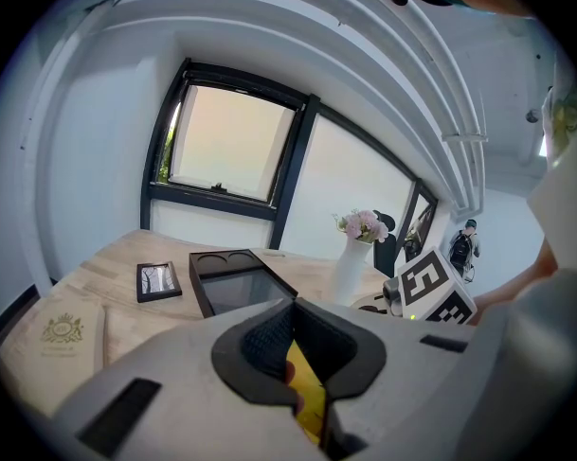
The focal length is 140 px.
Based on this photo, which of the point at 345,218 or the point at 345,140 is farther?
the point at 345,140

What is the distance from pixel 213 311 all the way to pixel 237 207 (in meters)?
0.77

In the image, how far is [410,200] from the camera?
59.40 inches

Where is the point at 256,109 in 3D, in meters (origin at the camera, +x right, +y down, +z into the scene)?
(-0.234, -0.872, 0.835)

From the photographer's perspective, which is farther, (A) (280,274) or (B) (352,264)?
(A) (280,274)

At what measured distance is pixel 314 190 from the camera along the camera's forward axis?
1.09 m

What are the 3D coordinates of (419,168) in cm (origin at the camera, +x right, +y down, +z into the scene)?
(146.4, -70.3, 119.1)

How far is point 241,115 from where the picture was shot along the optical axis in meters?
0.83

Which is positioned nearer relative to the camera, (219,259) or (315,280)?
(219,259)

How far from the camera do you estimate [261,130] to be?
0.91 meters

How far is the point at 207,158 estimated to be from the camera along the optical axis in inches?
35.13

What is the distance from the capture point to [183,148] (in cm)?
80.5

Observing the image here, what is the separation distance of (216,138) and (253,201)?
536 mm

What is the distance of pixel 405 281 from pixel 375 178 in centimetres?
146.6

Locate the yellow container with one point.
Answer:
[310,392]

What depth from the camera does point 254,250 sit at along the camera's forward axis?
0.69 metres

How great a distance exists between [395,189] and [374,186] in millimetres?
401

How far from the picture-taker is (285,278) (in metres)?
0.52
